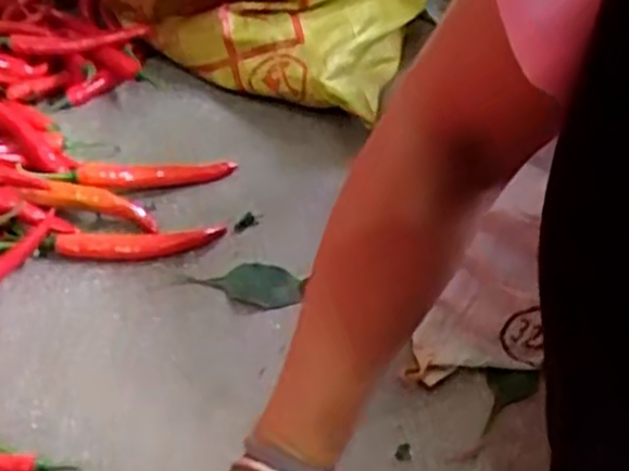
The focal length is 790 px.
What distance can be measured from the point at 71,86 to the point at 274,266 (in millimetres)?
280

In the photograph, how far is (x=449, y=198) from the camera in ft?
1.24

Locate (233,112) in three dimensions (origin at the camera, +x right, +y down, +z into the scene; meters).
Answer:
(-0.082, -0.124, 0.805)

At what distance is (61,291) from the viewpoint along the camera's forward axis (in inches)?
24.96

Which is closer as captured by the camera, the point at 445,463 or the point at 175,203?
the point at 445,463

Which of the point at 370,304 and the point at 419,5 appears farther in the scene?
the point at 419,5

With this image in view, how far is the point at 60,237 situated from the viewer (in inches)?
25.59

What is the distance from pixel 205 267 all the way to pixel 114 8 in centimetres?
37.4

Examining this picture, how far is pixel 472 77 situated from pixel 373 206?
7.6cm

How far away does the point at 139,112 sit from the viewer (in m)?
0.78

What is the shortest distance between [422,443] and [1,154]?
1.360ft

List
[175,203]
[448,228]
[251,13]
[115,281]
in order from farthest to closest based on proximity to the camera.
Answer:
[251,13], [175,203], [115,281], [448,228]

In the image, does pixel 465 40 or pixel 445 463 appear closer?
pixel 465 40

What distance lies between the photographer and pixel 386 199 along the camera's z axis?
37.3 cm

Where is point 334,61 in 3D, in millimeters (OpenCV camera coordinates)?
(20, -173, 787)

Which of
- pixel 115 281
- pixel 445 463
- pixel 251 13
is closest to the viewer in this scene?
pixel 445 463

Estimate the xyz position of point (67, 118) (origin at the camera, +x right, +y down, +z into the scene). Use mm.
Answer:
(-230, -109, 752)

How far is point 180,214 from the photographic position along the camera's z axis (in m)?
0.69

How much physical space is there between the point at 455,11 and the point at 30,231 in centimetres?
43.8

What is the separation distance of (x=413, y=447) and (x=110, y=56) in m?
0.50

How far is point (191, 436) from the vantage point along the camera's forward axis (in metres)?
0.56

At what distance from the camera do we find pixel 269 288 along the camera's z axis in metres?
0.65

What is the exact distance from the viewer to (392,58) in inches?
33.10
